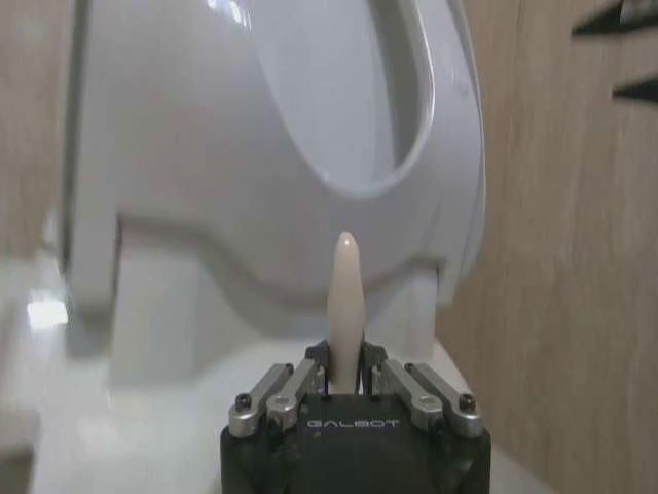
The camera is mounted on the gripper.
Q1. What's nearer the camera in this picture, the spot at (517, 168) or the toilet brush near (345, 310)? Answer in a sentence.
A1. Of the spot at (517, 168) and the toilet brush near (345, 310), the lower depth value goes to the toilet brush near (345, 310).

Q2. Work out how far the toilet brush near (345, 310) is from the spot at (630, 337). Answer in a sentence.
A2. In the real scene, the toilet brush near (345, 310) and the spot at (630, 337) are separated by 511 mm, point to point.

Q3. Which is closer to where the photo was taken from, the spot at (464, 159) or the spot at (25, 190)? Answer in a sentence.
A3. Between the spot at (464, 159) and the spot at (25, 190), the one that comes first in depth is the spot at (464, 159).

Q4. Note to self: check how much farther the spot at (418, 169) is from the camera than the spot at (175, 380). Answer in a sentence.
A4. With the spot at (175, 380) set to zero depth, the spot at (418, 169) sits at 93 mm.

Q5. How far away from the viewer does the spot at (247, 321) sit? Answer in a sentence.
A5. The photo places the spot at (247, 321) at a depth of 260 mm.

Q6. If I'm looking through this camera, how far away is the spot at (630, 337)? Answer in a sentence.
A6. From the viewpoint of this photo, the spot at (630, 337) is 468 mm away.

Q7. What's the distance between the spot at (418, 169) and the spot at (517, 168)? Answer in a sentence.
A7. The spot at (418, 169) and the spot at (517, 168) are 406 mm apart.

